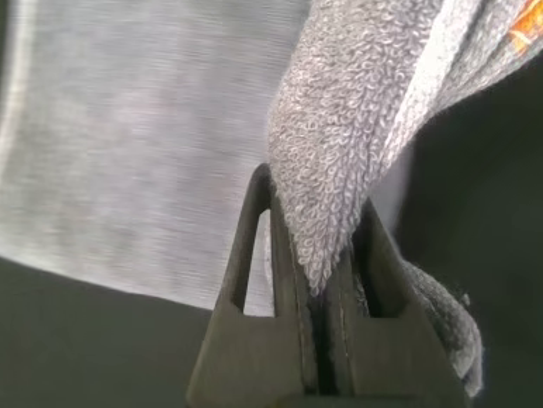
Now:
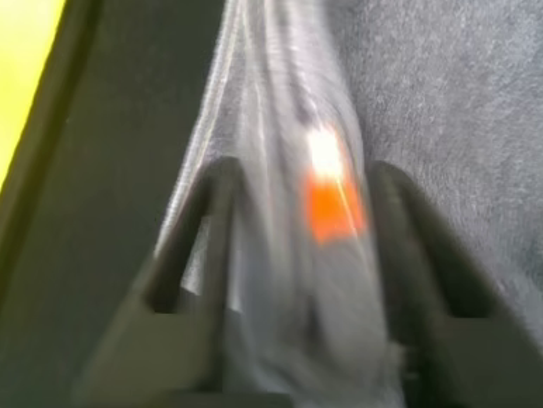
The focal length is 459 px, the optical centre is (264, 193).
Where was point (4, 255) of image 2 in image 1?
out of view
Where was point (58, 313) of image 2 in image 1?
out of view
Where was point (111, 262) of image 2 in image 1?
out of view
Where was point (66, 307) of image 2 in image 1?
out of view
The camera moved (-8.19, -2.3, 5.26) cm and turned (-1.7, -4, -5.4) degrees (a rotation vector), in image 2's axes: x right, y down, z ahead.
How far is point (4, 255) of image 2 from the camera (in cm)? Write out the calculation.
Match in image 1: out of view, so can't triangulate
Depth by eye: about 20.1 cm
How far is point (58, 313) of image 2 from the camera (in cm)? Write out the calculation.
Match in image 1: out of view, so can't triangulate
Depth by eye: about 20.0 cm
